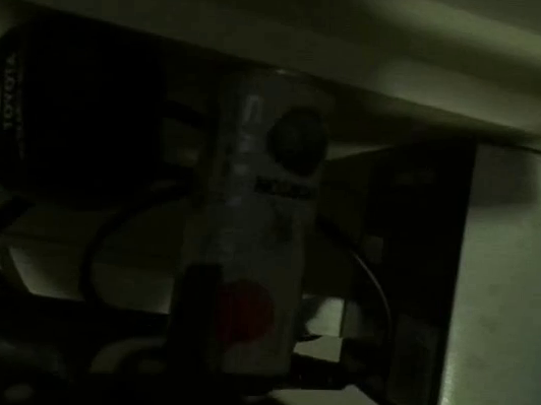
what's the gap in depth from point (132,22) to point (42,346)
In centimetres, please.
22 centimetres
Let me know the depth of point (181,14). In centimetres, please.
21 centimetres
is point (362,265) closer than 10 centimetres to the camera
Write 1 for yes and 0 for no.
0
